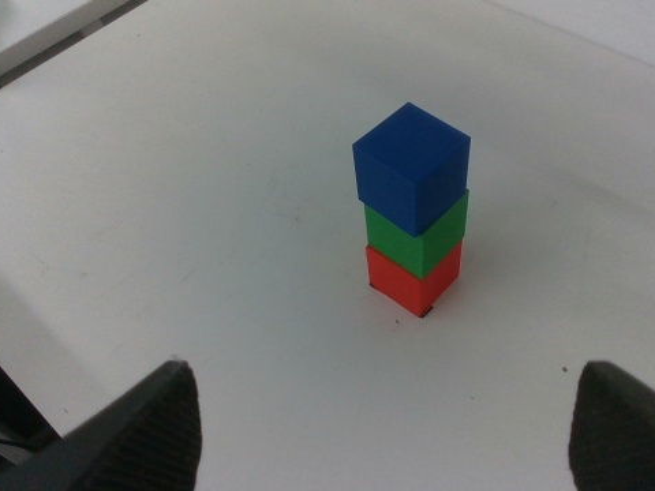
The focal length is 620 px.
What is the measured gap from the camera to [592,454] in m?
0.107

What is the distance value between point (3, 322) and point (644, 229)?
51.9 cm

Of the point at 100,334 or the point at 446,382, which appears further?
the point at 100,334

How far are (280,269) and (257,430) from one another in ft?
0.431

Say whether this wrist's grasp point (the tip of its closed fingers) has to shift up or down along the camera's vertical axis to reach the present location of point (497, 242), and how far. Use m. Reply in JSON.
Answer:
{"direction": "up", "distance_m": 0.034}

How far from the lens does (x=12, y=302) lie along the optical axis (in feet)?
1.708

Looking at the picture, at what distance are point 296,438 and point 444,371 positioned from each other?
113mm

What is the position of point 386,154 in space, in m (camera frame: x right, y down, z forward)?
(0.034, -0.052, 0.351)

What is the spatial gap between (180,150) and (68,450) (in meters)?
0.536

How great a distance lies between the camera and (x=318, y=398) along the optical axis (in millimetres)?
437

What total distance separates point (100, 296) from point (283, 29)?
35.6 centimetres

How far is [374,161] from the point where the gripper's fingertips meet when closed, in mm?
246

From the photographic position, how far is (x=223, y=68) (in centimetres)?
65.8

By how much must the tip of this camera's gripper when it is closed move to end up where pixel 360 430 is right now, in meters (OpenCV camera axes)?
(0.011, 0.094, 0.302)

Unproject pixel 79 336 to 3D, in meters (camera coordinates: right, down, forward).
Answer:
(-0.193, 0.071, 0.493)

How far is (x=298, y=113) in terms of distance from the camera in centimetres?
60.5

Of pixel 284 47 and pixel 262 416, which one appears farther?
pixel 284 47

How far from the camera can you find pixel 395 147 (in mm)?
353

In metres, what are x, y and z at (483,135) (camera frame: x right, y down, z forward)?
(0.144, -0.101, 0.563)

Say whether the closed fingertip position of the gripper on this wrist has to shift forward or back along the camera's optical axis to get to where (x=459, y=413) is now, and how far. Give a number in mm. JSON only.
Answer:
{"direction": "forward", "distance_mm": 300}

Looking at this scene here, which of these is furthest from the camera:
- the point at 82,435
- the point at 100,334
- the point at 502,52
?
the point at 502,52

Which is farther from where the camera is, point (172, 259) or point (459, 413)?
point (172, 259)

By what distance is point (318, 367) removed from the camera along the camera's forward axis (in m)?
0.451

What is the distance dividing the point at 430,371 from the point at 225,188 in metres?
0.250

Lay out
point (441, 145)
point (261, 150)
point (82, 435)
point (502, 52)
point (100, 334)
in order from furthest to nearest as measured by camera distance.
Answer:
point (502, 52) > point (261, 150) > point (100, 334) > point (441, 145) > point (82, 435)

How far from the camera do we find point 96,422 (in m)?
0.093

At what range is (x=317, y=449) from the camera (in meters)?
0.417
